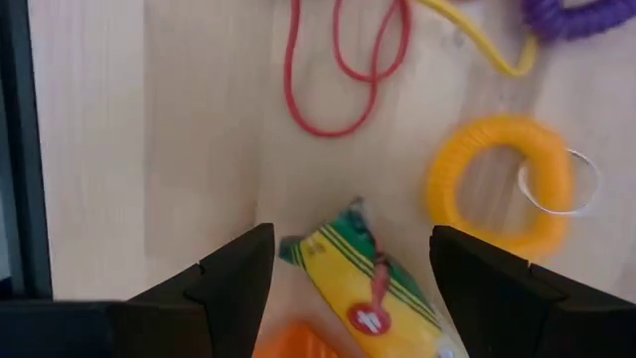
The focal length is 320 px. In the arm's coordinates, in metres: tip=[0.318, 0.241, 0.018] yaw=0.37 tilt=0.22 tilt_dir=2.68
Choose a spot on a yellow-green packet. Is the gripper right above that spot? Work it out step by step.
Yellow-green packet: pixel (376, 290)
Where the gripper would land: (350, 235)
Offset right in the image ~ 0.009 m
Offset up in the image ~ -0.012 m
Image right, in the arm's axes = (cos(yaw), sin(yaw)) = (cos(0.37), sin(0.37)) = (0.932, 0.362)
Image up, in the arm's axes = (-sin(yaw), cos(yaw)) = (-0.362, 0.932)
Move = offset right * image right + offset up * image up = 0.009 * (0.932, 0.362) + (-0.012) * (-0.362, 0.932) = (0.013, -0.008) m
New position = tip + move = (0.318, 0.241) + (0.013, -0.008) = (0.331, 0.233) m
Length of the move = sqrt(0.013**2 + (-0.008)**2) = 0.015 m
Lined up (within 0.02 m)? 0.015 < 0.02, so yes
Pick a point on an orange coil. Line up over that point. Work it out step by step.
Orange coil: pixel (502, 184)
Where the gripper would land: (350, 235)
Offset right in the image ~ 0.052 m
Offset up in the image ~ 0.017 m
Image right, in the arm's axes = (cos(yaw), sin(yaw)) = (cos(0.37), sin(0.37)) = (0.932, 0.362)
Image up, in the arm's axes = (-sin(yaw), cos(yaw)) = (-0.362, 0.932)
Move = offset right * image right + offset up * image up = 0.052 * (0.932, 0.362) + 0.017 * (-0.362, 0.932) = (0.042, 0.035) m
New position = tip + move = (0.318, 0.241) + (0.042, 0.035) = (0.360, 0.276) m
Length of the move = sqrt(0.042**2 + 0.035**2) = 0.055 m
Lined up to begin with (within 0.02 m)? 0.055 >= 0.02, so no
